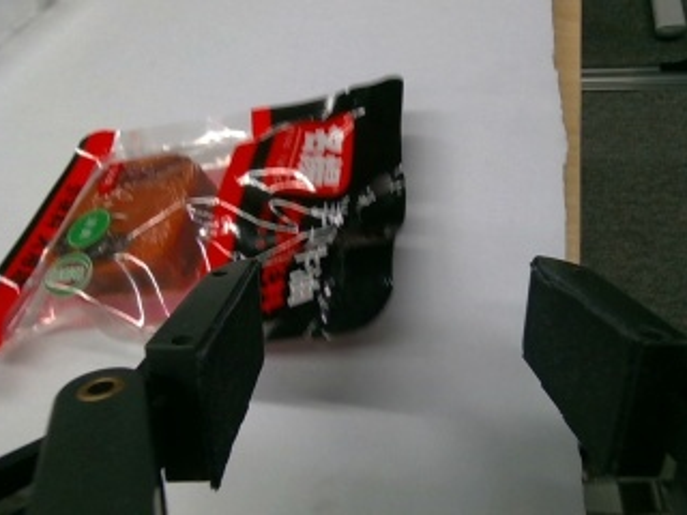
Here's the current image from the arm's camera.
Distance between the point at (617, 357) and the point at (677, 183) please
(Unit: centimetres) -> 117.4 cm
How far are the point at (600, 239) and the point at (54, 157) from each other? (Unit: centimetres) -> 98.9 cm
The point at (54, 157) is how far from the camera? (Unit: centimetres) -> 25.3 cm
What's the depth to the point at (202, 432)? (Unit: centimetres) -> 6.8 cm
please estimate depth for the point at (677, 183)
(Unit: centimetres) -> 99.9 cm
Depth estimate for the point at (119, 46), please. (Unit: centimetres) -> 32.0 cm
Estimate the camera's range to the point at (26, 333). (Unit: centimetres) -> 17.7 cm
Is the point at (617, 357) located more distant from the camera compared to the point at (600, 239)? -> No
